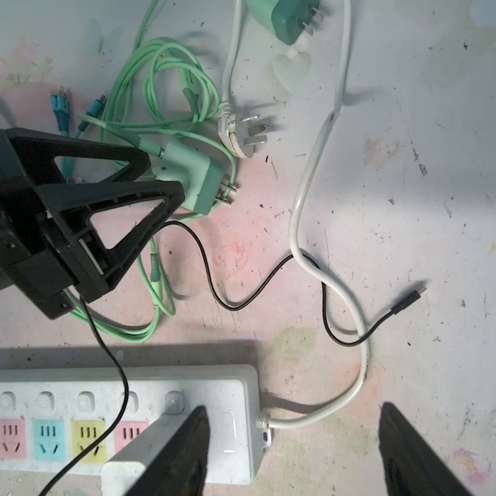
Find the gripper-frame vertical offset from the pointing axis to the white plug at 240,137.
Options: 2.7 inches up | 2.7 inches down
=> 2.7 inches up
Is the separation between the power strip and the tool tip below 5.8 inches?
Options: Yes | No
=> No
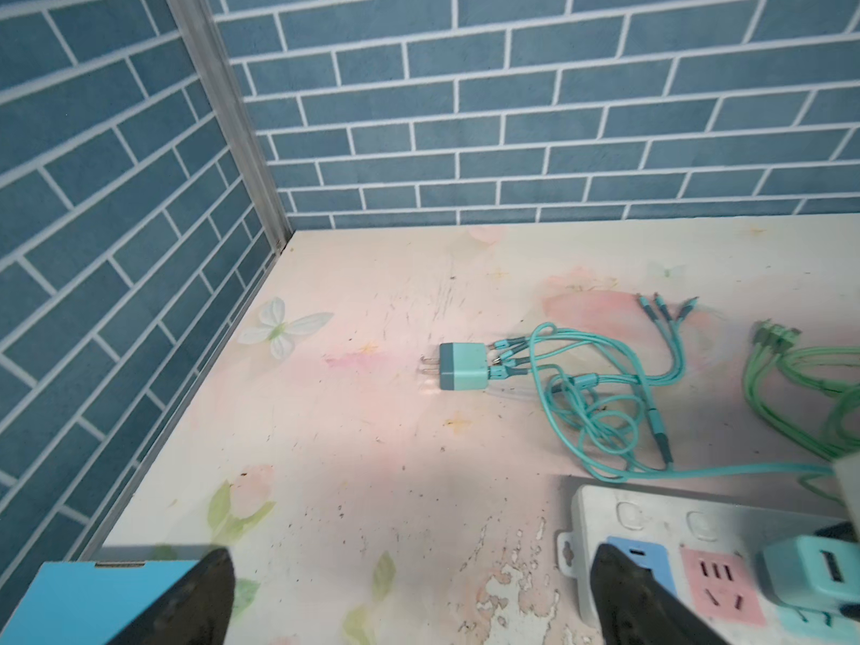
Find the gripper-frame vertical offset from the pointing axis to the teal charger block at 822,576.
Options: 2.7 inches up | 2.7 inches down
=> 2.7 inches down
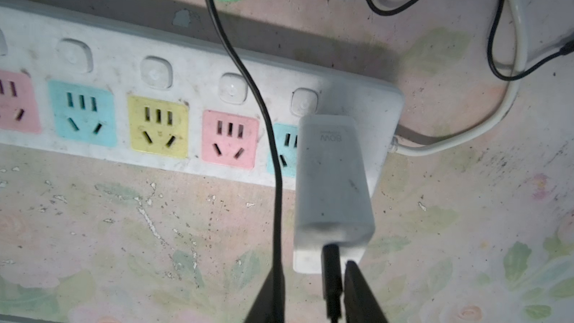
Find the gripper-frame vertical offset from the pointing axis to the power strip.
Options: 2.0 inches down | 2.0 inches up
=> 2.0 inches up
